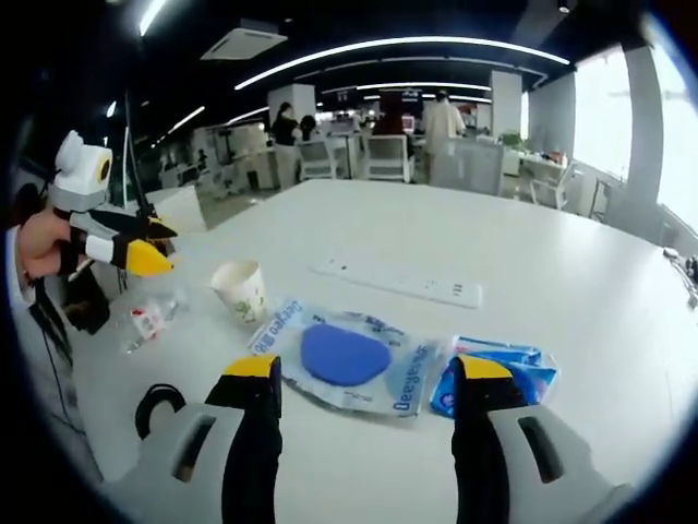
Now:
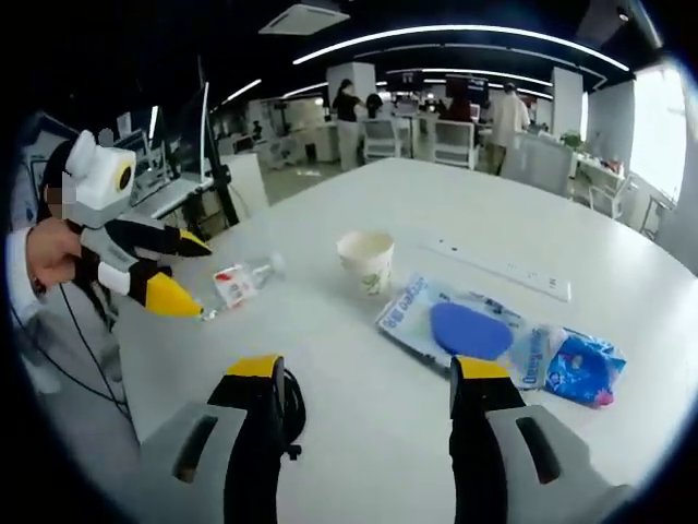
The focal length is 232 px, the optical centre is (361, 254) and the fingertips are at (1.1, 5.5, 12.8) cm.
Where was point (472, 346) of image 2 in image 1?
[340, 369]
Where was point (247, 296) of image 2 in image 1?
[158, 328]
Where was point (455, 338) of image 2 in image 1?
[321, 362]
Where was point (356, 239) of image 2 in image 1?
[227, 270]
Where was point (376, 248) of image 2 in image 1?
[242, 277]
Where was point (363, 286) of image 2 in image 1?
[238, 314]
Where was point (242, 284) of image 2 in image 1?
[152, 317]
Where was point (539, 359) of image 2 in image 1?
[415, 382]
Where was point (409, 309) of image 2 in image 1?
[280, 333]
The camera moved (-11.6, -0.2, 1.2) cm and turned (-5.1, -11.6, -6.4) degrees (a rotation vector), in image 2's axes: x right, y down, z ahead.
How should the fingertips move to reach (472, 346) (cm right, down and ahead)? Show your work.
In image 1: (340, 369)
Lens distortion: too large to triangulate
Depth by eye ≈ 22.6 cm
Right of the camera ≈ 12.7 cm
Down from the camera ≈ 10.4 cm
From the fingertips = (right, down, depth) - fingertips = (12.7, 10.4, 22.6) - (1.1, 5.5, 12.8) = (11.6, 4.9, 9.8) cm
Would closing now pinch that exact spot? no
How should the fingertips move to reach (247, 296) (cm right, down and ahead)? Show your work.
In image 1: (158, 328)
Lens distortion: too large to triangulate
Depth by eye ≈ 31.9 cm
Right of the camera ≈ -17.5 cm
Down from the camera ≈ 6.4 cm
From the fingertips = (right, down, depth) - fingertips = (-17.5, 6.4, 31.9) - (1.1, 5.5, 12.8) = (-18.6, 0.9, 19.1) cm
Would closing now pinch that exact spot? no
